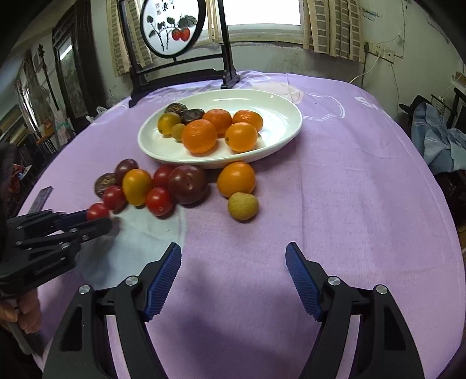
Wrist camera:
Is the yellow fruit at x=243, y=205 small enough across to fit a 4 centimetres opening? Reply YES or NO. YES
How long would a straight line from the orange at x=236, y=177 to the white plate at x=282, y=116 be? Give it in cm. roughly 17.5 centimetres
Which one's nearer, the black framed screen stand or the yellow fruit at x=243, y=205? the yellow fruit
